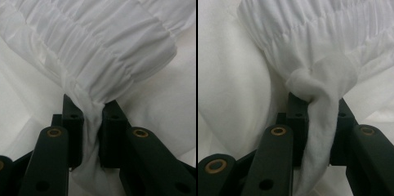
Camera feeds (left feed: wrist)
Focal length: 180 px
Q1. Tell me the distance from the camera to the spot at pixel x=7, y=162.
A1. 0.054 metres

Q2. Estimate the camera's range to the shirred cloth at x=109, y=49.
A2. 0.088 metres

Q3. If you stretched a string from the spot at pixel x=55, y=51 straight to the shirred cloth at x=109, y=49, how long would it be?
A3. 0.029 metres

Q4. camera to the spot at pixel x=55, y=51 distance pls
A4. 0.095 metres

